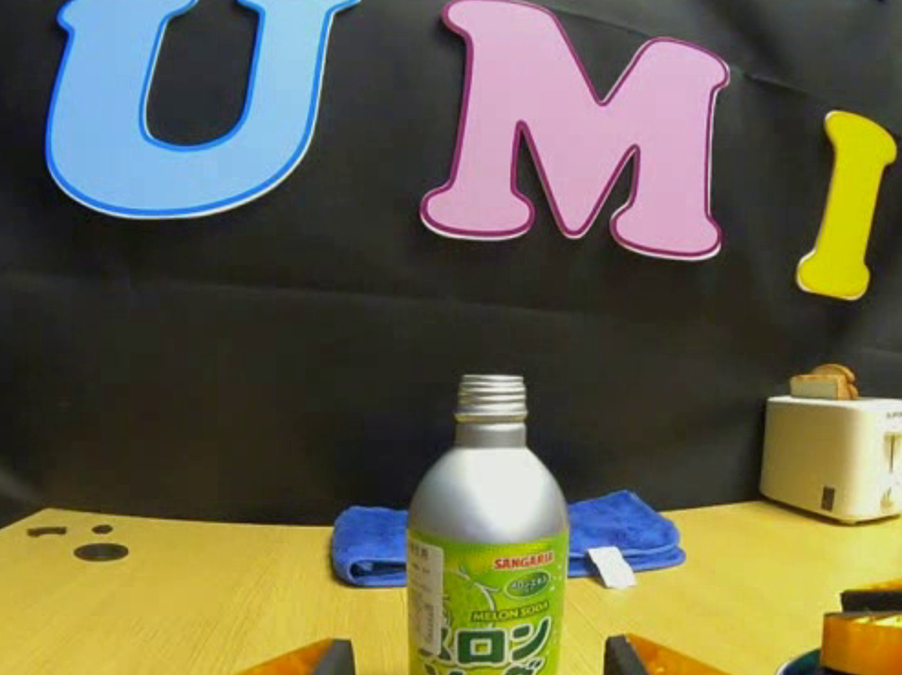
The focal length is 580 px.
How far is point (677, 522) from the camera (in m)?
0.65
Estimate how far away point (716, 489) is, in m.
0.70
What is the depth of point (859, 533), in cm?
54.9
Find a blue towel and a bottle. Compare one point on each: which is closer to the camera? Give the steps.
Blue towel: at (615, 520), depth ≈ 58.1 cm
Bottle: at (485, 507), depth ≈ 19.3 cm
Comparison: 19.3 < 58.1
Closer: bottle
